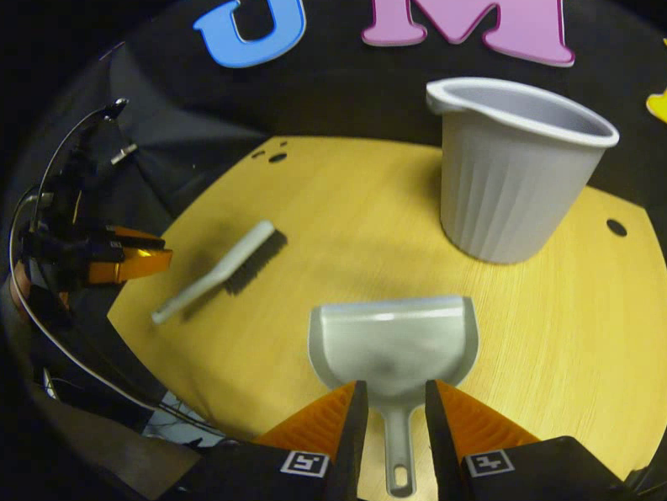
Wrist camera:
In three-dimensional space, how far apart are the surface at (x=566, y=322) and the surface at (x=548, y=400)? Answer in inches. Just the number.

4.9

What depth does the camera see the surface at (x=288, y=310) at? Answer in inches. Just the number.

14.5

Guess how far the surface at (x=314, y=202) is from the lens. Answer in inches. Just the number.

19.5

How far does the camera sit from the surface at (x=393, y=170)? Answer in inches. Just the number.

20.0

How far is the surface at (x=377, y=199) from me, looking through this camera? Answer in inches. Just the number.

18.3

What is the depth value of the surface at (x=548, y=400)? Answer in inches. Just the number.

7.6

The surface at (x=570, y=363) or the surface at (x=566, y=322), farther from camera?

surface at (x=566, y=322)

